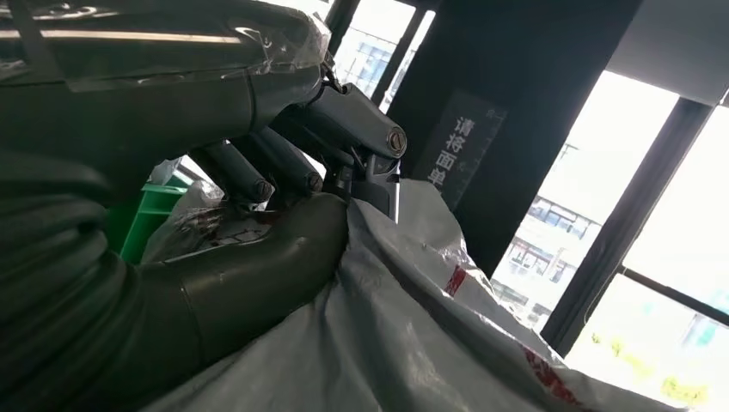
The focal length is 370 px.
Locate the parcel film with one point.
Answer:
[413, 326]

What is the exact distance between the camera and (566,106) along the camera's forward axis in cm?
27.7

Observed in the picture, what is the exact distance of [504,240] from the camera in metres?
0.292
